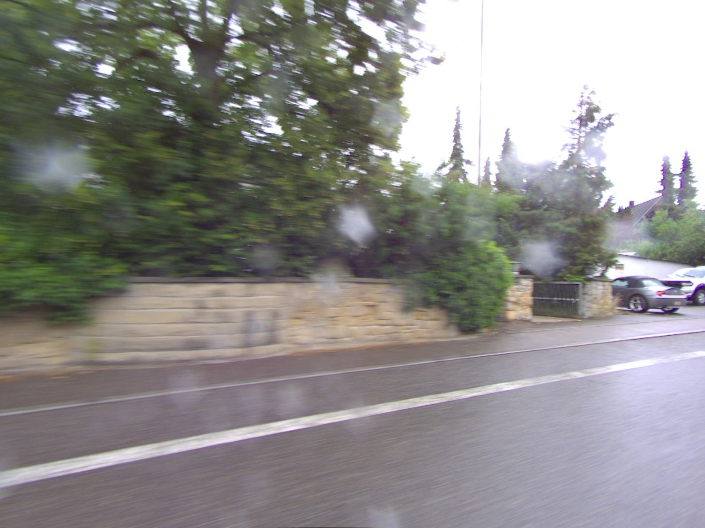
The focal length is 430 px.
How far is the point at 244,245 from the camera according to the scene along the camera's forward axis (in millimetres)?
6815

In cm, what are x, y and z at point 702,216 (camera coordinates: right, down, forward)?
(2152, -282, 2811)

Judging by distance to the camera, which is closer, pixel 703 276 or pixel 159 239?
pixel 159 239

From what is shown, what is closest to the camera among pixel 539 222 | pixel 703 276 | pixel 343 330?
pixel 343 330

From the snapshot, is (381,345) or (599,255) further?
(599,255)

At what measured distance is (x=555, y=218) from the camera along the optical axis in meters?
15.8

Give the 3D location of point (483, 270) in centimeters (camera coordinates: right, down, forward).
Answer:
(260, 13, 882)

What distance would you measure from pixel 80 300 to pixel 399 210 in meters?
4.97

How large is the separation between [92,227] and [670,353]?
9626 millimetres

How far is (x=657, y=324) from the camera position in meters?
11.7

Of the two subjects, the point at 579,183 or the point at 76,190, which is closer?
the point at 76,190

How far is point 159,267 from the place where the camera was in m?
5.86

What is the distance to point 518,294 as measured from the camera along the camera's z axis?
43.3 feet

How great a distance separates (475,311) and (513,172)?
11.6 meters

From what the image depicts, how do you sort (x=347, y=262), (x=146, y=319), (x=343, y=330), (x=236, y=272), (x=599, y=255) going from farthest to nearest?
(x=599, y=255), (x=347, y=262), (x=343, y=330), (x=236, y=272), (x=146, y=319)

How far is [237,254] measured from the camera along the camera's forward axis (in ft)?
21.7

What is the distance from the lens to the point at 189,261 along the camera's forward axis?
20.2 feet

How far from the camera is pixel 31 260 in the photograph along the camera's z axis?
17.0 ft

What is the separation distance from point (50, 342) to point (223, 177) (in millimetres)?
3103

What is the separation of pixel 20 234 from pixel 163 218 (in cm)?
168

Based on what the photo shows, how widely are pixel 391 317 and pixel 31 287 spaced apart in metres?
5.59

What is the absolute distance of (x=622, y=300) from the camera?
52.1 ft

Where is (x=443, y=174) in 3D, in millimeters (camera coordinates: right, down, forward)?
(1909, -1826, 9314)
